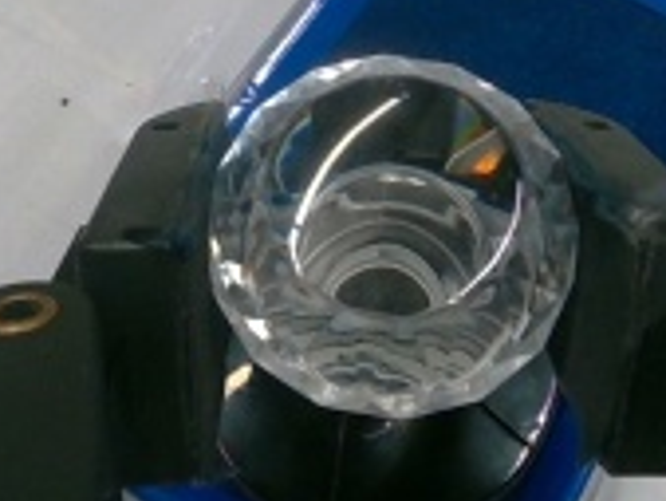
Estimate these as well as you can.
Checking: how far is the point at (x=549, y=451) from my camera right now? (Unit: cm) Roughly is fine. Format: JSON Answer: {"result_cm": 13}
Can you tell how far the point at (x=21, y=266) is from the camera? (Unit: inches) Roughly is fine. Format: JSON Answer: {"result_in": 6}
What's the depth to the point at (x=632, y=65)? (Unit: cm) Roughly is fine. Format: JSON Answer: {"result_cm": 16}
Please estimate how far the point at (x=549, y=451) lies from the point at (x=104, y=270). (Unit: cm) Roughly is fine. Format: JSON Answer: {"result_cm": 8}
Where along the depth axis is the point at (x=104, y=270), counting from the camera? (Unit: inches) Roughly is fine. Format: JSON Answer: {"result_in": 3}
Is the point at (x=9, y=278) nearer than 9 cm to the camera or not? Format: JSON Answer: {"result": false}
